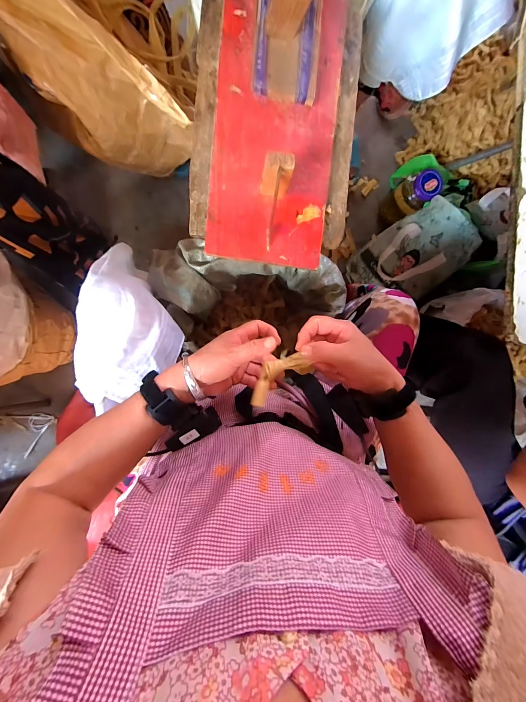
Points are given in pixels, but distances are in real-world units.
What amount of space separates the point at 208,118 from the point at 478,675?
0.584 meters

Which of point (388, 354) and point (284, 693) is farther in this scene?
point (388, 354)

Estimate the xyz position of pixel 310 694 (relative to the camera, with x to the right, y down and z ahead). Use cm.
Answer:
(2.5, 18.0, 14.9)

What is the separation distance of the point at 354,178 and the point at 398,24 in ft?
1.184

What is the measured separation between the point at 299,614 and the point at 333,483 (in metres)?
0.121

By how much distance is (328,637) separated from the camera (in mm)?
174

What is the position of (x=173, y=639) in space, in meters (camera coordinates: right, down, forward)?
(-0.052, 0.169, 0.166)

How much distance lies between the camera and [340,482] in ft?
0.946

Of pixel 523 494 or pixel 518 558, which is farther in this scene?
pixel 518 558

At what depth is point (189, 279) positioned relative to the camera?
0.462m

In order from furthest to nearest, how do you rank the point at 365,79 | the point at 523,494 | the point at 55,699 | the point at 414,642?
1. the point at 365,79
2. the point at 523,494
3. the point at 414,642
4. the point at 55,699

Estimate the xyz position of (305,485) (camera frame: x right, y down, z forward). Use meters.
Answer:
(0.042, 0.133, 0.282)

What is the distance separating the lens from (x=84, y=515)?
0.299m

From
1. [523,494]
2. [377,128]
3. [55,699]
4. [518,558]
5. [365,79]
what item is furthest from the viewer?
[377,128]

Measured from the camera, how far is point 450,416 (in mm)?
518

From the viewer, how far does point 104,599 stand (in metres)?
0.169

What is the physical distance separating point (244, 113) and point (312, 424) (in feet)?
1.474

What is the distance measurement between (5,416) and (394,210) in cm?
126.2

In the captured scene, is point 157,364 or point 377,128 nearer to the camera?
point 157,364

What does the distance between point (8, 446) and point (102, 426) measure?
0.767m

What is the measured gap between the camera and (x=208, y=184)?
1.329 feet

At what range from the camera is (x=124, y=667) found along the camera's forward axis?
0.503ft

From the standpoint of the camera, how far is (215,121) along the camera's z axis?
39.6 centimetres
